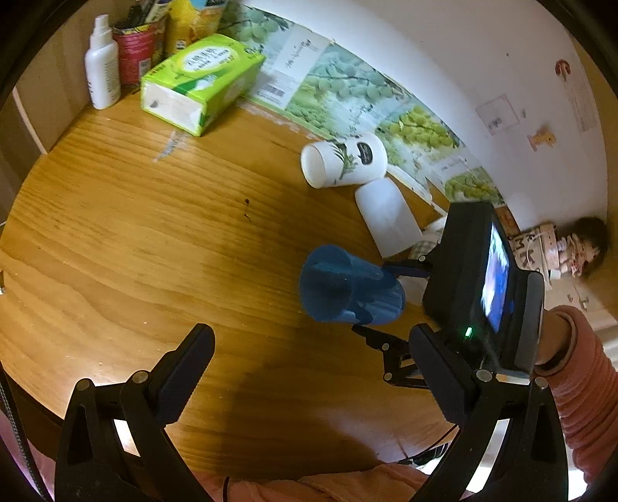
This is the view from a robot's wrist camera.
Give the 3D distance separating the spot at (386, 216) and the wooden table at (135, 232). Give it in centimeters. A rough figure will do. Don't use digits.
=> Twenty-six centimetres
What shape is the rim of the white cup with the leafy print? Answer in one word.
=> Round
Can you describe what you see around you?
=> I'm looking down at a wooden table with a blue cup, a white cup with a leafy print, a pale block-like item and a green tissue pack on it. A white bottle and a dark red container stand near the back, and a green leafy pattern runs along the far edge. On the right, a person in a pinkish sleeve is next to a black device with a lit screen.
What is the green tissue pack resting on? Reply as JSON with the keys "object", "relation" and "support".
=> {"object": "green tissue pack", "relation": "on", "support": "wooden table"}
